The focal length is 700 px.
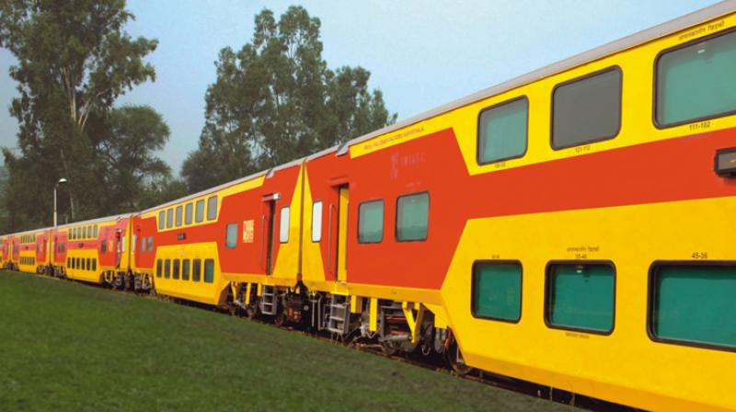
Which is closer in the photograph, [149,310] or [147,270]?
[149,310]

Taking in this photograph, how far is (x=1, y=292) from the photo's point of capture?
1853 centimetres

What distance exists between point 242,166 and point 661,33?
51531mm

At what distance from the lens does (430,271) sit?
1084 cm

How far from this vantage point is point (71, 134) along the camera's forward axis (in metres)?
56.2

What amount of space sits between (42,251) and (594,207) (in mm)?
54413

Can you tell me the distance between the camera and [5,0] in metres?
54.7

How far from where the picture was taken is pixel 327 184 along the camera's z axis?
15.4 m

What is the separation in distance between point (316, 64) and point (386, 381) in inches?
1962

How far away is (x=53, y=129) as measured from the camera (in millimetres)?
55531

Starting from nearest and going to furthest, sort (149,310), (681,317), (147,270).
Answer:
1. (681,317)
2. (149,310)
3. (147,270)

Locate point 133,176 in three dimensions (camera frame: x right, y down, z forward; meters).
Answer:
(-26.80, -3.42, 79.94)

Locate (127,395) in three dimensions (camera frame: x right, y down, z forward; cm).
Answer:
(-277, 219, 805)

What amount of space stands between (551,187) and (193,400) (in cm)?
486

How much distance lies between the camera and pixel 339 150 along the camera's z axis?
1490 centimetres

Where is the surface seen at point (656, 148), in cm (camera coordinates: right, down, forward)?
(290, -58, 702)

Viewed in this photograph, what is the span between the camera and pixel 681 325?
657 cm

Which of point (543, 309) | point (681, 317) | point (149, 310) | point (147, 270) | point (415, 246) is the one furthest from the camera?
point (147, 270)

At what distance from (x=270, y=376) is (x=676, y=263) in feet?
18.6

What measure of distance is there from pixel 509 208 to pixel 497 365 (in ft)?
6.74

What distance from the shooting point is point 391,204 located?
1219 cm

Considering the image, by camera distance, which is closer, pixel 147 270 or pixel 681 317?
pixel 681 317

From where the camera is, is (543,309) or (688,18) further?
(543,309)
